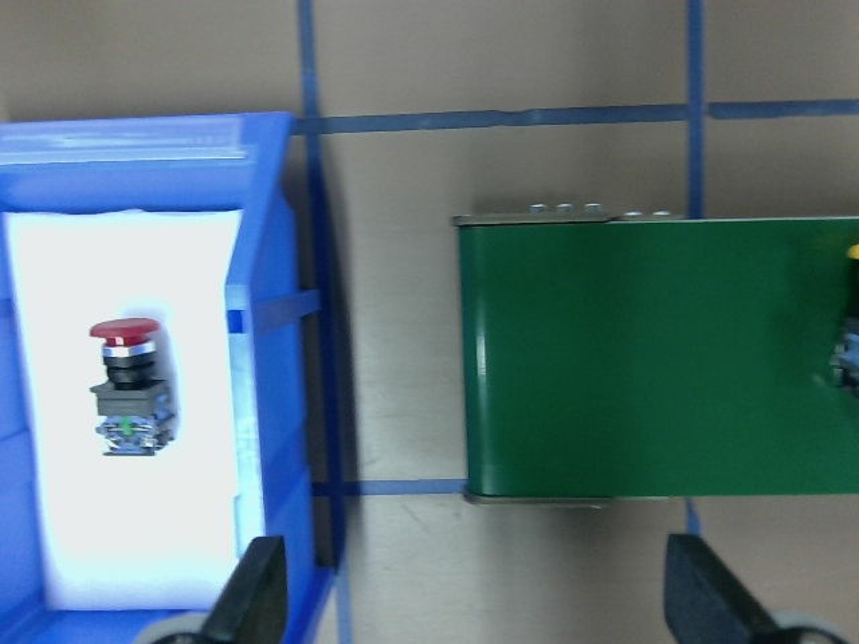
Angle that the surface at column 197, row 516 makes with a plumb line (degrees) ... 89 degrees
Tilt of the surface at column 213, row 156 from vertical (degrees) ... 84 degrees
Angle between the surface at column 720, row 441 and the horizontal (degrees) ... 3 degrees
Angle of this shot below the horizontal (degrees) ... 82 degrees
